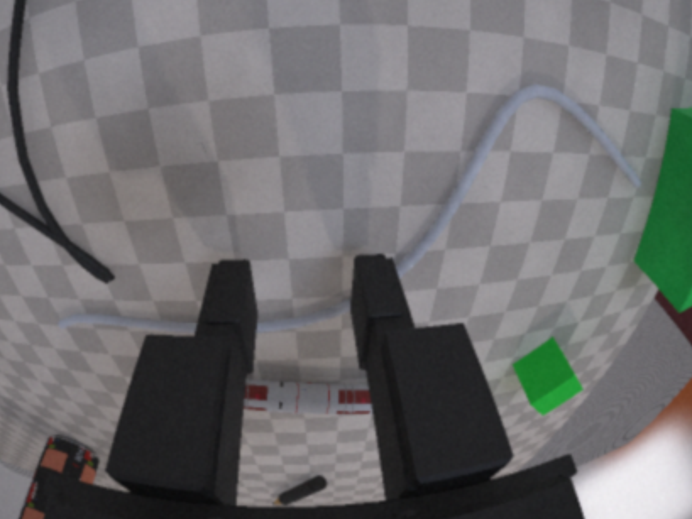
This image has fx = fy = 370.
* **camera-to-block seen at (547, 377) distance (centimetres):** 17.8
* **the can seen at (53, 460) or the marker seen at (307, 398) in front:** marker
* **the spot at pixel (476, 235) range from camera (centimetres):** 13.9
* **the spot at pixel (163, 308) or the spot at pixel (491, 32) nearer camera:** spot at pixel (491, 32)
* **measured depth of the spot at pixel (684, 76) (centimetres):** 10.3
